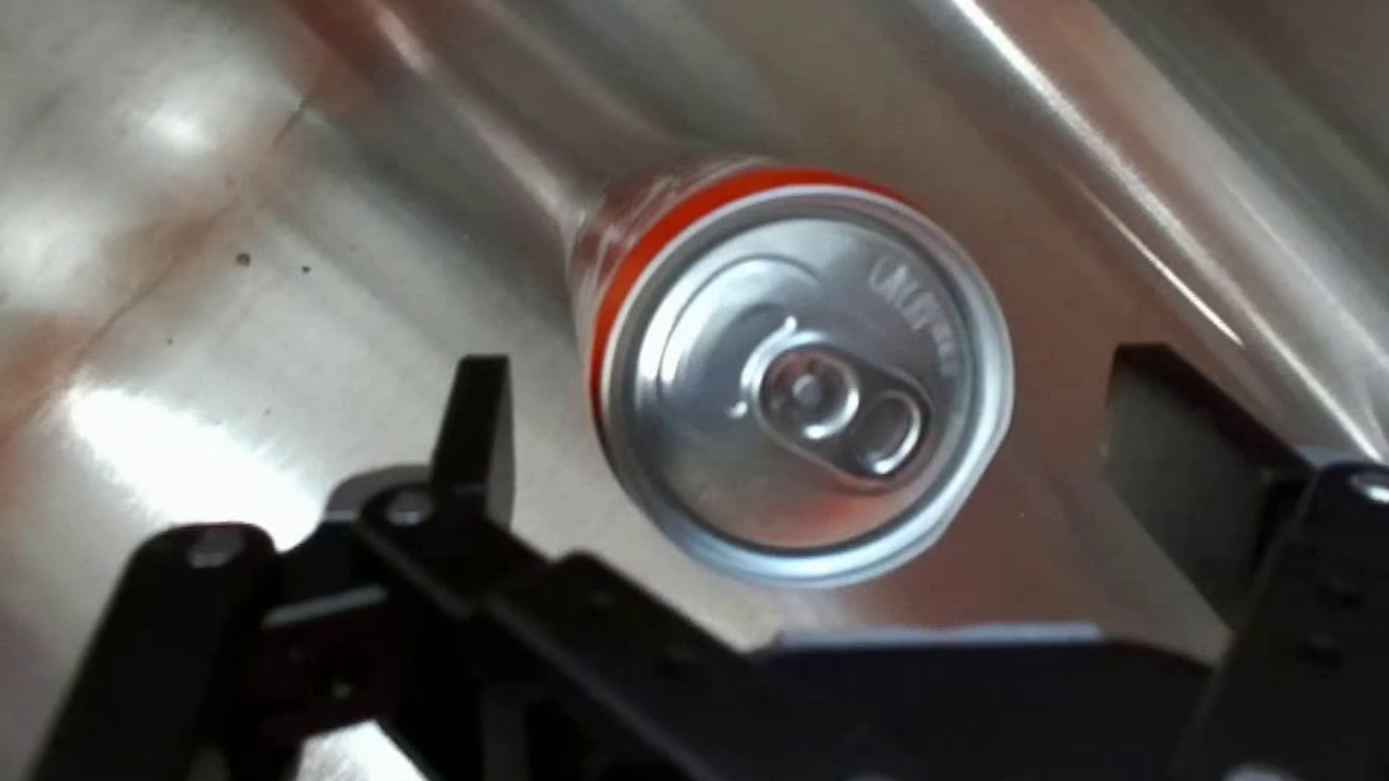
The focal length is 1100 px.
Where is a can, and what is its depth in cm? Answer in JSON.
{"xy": [789, 311], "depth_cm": 14.2}
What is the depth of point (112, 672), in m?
0.090
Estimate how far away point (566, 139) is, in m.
0.232
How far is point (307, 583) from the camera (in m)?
0.111
